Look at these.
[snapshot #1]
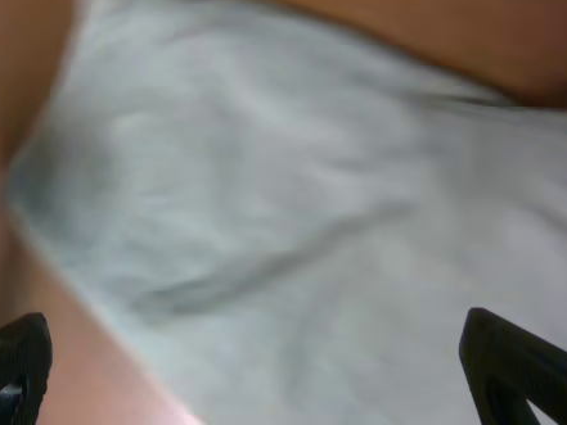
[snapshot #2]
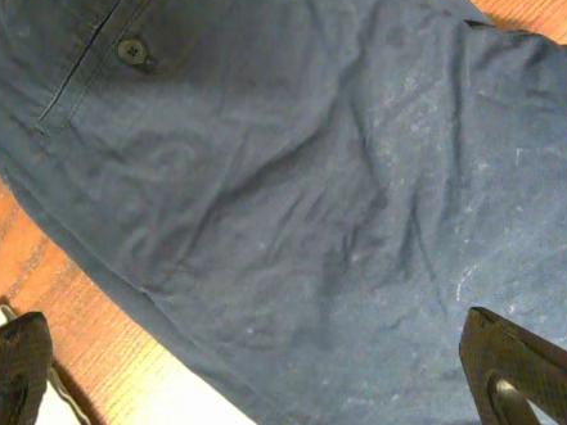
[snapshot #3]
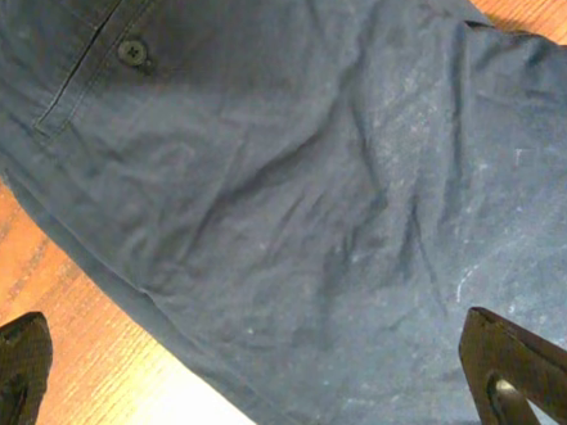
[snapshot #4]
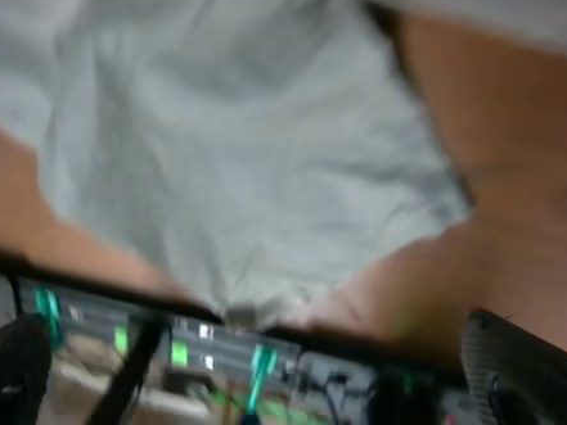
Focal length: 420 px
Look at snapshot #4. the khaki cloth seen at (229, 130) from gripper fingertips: 26.4 cm
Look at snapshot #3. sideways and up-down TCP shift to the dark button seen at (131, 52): 6.9 cm left and 4.6 cm up
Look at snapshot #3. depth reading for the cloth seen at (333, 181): 24.8 cm
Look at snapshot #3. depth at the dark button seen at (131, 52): 23.5 cm
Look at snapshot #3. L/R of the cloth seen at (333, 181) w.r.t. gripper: Right
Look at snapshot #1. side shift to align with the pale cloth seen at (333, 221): 5.1 cm right
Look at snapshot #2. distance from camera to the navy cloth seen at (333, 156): 24.8 cm
